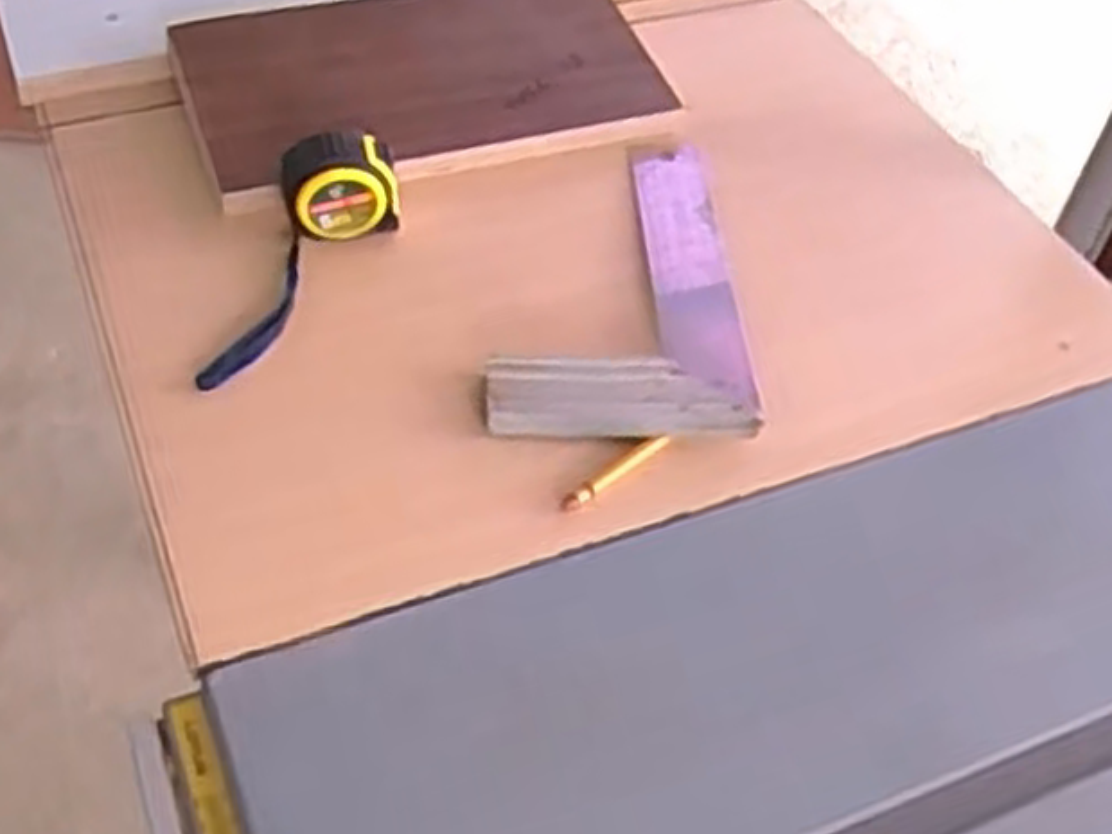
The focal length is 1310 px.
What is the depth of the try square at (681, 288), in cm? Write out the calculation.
Edges: (639, 155), (639, 440)
Actual span: about 16.1 cm
Span in pixels = 440 - 155 = 285 px
Distance from the camera = focal length * actual span / span in pixels = 1310 * 16.1 / 285 = 74.0 cm
